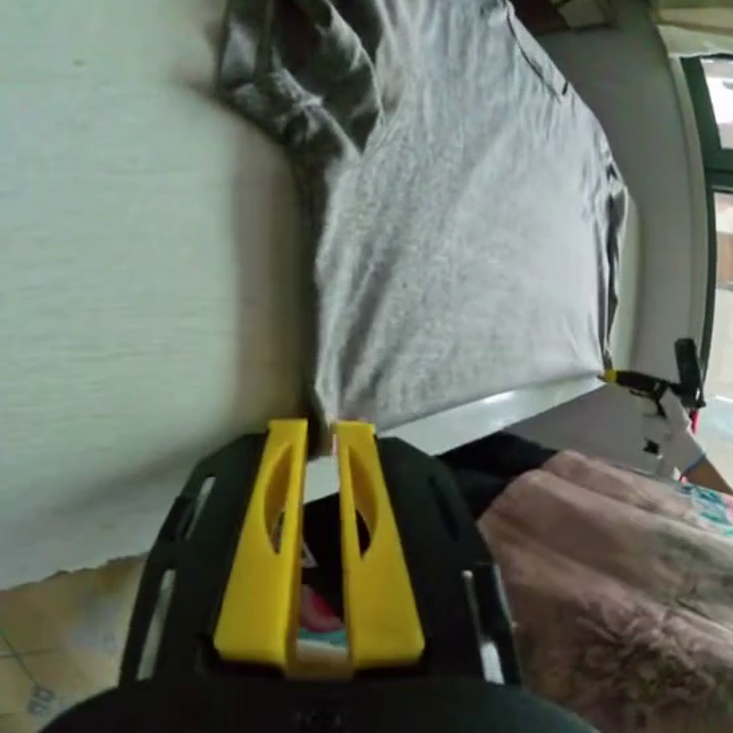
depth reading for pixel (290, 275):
0.22 meters
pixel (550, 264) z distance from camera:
0.48 meters
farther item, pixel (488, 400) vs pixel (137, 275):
Pixel (488, 400)
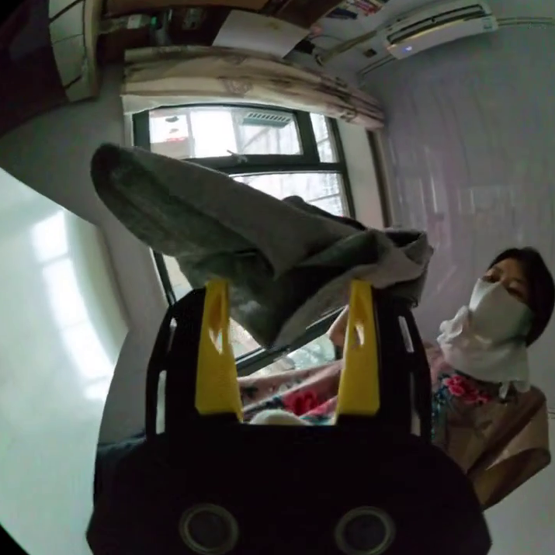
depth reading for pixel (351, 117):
1.67 meters
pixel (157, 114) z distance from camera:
1.33 meters
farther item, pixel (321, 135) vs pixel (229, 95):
Pixel (321, 135)
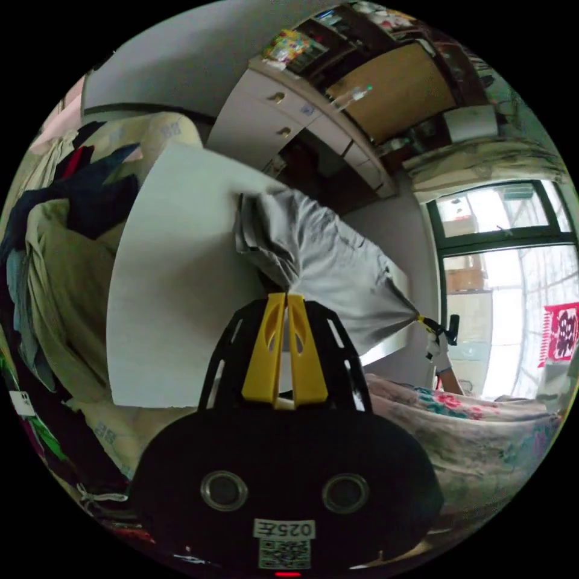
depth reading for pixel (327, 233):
0.57 meters
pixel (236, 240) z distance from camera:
0.36 meters
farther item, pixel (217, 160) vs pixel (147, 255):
Pixel (217, 160)
